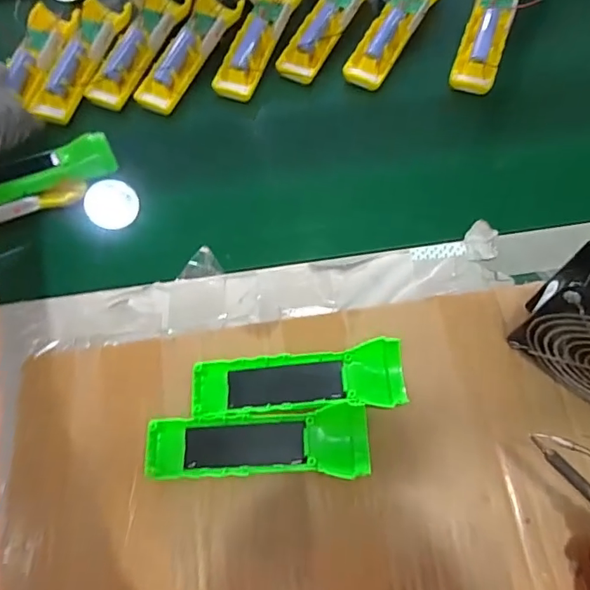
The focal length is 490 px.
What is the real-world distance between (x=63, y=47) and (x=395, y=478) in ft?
1.786

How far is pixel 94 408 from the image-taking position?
0.404 m

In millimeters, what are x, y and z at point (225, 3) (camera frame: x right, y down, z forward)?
(-79, -334, 554)

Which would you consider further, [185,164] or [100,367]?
[185,164]

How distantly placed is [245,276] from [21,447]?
0.728ft

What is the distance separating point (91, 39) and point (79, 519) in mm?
472

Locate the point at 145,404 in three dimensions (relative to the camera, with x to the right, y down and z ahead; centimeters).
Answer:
(-11.9, 8.8, 40.2)

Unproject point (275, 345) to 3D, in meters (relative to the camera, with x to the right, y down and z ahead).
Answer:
(-0.015, 0.041, 0.408)

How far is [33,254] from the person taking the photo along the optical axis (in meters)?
0.461

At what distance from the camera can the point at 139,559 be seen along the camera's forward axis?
1.194ft

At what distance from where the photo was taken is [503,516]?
35.3 centimetres

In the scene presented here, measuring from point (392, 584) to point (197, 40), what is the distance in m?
0.534

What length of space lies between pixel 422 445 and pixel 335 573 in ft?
0.356

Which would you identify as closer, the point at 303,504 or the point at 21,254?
the point at 303,504

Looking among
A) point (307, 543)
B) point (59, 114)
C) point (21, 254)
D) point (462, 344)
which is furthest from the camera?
point (59, 114)

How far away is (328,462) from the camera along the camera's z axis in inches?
14.26

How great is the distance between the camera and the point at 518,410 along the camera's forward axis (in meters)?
0.377

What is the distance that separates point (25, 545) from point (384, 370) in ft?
0.952

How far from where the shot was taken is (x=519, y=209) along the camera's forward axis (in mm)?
774

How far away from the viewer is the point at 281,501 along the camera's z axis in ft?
1.198

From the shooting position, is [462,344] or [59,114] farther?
[59,114]

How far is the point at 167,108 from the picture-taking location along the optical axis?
506mm

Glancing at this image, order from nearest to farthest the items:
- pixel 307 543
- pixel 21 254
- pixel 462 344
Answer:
pixel 307 543
pixel 462 344
pixel 21 254
